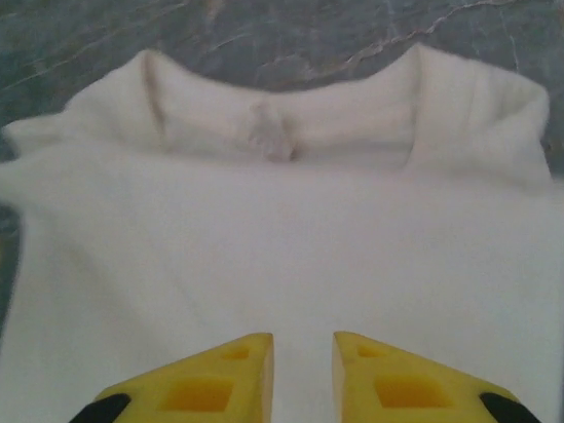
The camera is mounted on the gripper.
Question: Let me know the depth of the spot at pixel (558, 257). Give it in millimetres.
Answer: Roughly 142 millimetres from the viewpoint.

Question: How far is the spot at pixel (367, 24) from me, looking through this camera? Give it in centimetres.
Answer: Roughly 18.5 centimetres.

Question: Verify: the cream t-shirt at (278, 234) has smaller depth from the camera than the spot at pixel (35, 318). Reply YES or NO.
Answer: YES.

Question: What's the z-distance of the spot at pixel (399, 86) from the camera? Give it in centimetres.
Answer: 17.7 centimetres from the camera.

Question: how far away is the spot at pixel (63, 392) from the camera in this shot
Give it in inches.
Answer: Close to 8.9 inches.

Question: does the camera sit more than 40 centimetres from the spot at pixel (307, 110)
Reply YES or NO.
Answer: NO.

